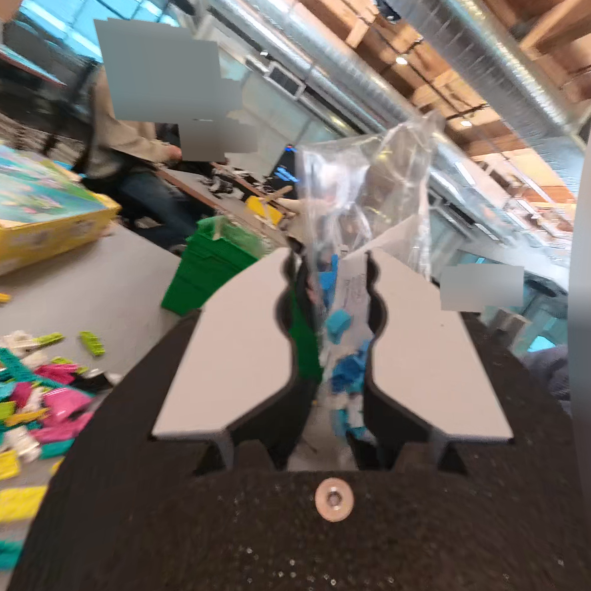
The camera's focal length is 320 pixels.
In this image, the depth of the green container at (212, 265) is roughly 0.45 meters.
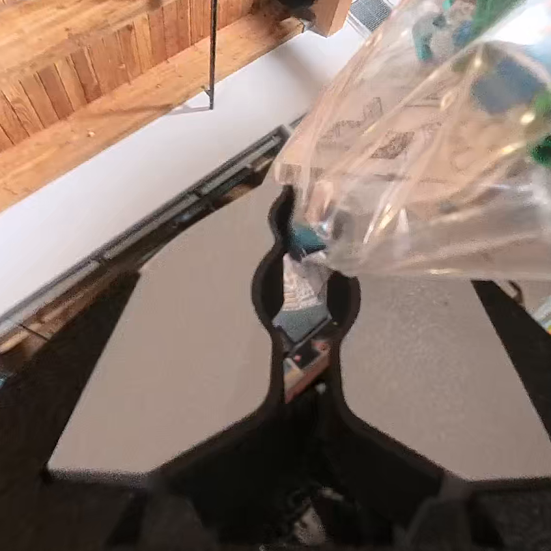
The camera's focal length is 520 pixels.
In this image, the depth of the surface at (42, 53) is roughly 2.93 meters.
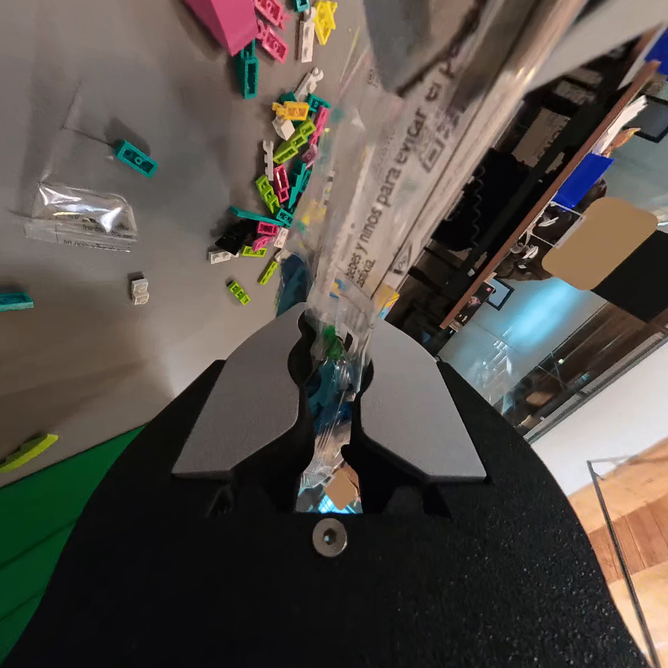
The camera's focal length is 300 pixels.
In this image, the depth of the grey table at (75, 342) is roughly 0.17 meters.
